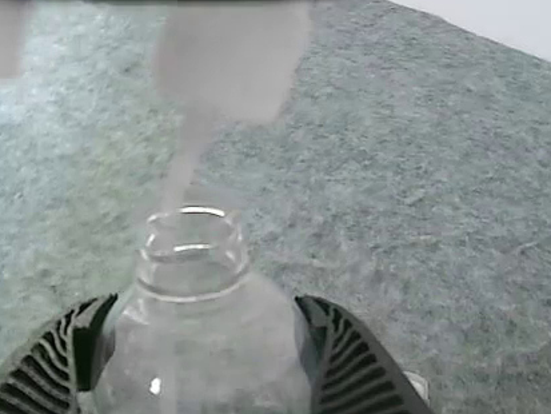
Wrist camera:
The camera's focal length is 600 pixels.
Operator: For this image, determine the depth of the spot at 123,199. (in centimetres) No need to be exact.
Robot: About 33 cm
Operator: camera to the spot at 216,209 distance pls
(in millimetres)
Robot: About 324 mm
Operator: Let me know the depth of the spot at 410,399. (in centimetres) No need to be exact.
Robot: About 9 cm
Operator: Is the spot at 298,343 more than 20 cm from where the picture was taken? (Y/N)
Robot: N
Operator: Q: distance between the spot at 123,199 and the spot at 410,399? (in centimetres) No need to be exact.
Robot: About 26 cm
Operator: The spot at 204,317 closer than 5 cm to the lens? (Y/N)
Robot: N
